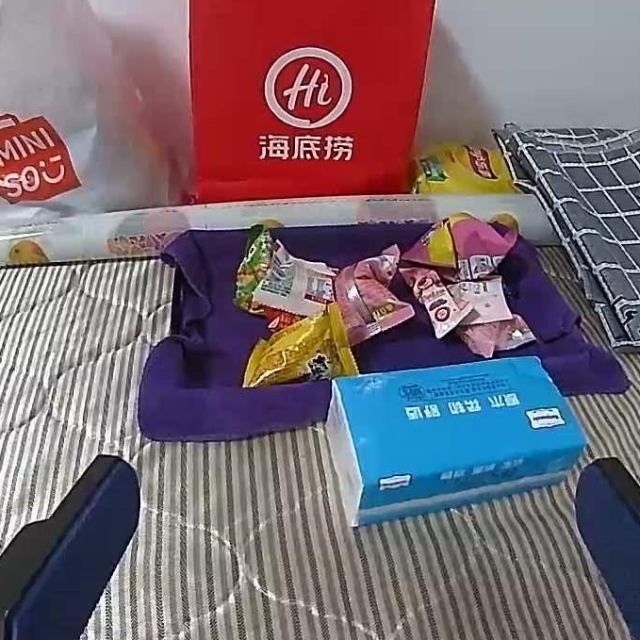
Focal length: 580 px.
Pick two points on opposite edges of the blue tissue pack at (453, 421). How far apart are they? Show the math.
True span ≈ 9.3 cm
Edges: (442, 367), (470, 504)
Span in the image = √((470 − 442)² + (504 − 367)²) = 140 px
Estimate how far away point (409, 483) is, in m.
0.328
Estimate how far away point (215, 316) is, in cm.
48.9
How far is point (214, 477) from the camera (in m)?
0.373
